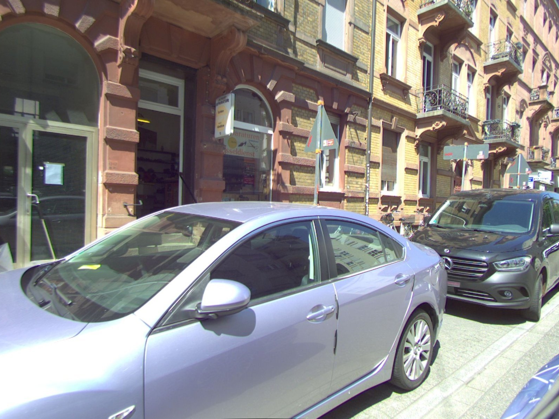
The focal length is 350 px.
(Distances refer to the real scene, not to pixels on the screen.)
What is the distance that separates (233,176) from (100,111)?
3603mm

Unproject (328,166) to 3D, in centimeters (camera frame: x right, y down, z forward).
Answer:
(139, -117, 987)

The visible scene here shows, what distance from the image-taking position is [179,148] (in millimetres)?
6540

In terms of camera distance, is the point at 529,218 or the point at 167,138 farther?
the point at 167,138

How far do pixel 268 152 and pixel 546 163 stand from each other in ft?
73.8

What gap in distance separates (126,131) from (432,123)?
33.7ft

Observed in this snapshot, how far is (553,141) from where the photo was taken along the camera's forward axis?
26.9m

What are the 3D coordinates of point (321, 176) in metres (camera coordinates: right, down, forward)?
(1.24, -0.96, 10.53)

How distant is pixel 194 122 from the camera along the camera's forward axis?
647cm

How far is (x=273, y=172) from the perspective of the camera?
7859 mm

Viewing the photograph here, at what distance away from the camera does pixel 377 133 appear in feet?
36.4

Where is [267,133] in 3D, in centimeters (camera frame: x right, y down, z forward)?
(-27, -165, 782)

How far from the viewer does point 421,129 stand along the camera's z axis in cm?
1239

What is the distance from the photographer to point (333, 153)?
9.80m

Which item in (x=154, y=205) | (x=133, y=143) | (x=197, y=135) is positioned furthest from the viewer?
(x=133, y=143)

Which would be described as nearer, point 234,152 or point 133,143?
point 234,152

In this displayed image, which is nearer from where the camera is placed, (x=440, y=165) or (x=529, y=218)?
(x=529, y=218)

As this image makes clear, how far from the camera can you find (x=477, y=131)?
53.6 feet

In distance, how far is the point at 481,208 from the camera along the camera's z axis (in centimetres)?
653

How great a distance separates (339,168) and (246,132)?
289 cm

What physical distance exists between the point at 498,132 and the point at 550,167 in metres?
13.2

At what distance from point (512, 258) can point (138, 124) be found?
424 inches

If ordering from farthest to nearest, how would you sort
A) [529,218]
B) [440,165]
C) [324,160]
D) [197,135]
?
[440,165] > [324,160] > [197,135] > [529,218]
